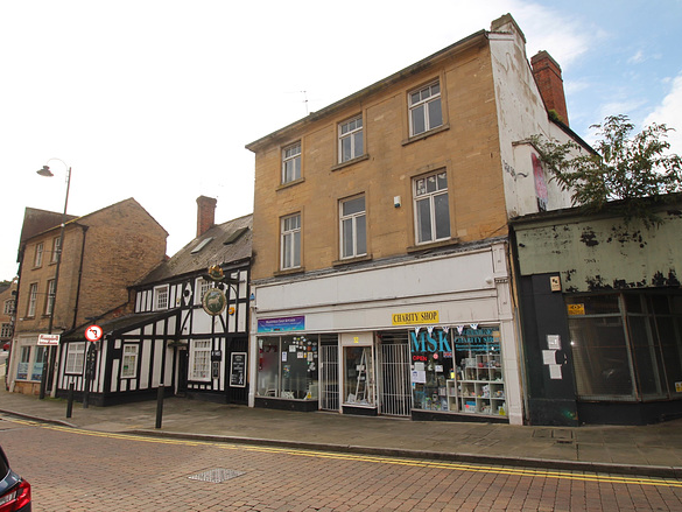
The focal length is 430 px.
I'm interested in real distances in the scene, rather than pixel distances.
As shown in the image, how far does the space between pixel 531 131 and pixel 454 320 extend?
6.52 meters

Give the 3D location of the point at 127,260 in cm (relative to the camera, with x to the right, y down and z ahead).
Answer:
(-1225, 27, 2466)

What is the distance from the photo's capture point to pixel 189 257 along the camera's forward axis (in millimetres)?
23266

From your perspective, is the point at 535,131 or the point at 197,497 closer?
the point at 197,497

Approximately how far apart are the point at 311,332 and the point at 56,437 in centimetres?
745

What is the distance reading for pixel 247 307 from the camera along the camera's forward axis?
17.1 m

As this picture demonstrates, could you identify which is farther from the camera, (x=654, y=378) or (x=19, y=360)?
(x=19, y=360)

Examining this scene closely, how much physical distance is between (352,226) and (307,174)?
3.07m

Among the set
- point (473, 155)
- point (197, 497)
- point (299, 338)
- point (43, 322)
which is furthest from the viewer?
point (43, 322)

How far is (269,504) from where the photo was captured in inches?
212

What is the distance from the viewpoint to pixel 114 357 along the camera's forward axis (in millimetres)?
18244

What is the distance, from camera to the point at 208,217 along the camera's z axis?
26.9 meters

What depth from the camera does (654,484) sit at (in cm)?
588

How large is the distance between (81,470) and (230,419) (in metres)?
5.96

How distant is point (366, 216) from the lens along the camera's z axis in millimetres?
13705

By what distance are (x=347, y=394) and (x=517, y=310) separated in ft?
18.8

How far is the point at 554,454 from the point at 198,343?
51.4 feet

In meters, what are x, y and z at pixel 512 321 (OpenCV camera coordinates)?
(4.05, 1.54, 10.39)

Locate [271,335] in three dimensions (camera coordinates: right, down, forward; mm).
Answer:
(-2529, 2862, 15644)

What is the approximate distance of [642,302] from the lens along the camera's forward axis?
33.5 feet

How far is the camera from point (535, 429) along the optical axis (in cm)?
945

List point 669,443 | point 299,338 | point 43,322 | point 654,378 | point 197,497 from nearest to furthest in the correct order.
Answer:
point 197,497
point 669,443
point 654,378
point 299,338
point 43,322

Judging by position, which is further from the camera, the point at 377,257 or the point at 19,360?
the point at 19,360
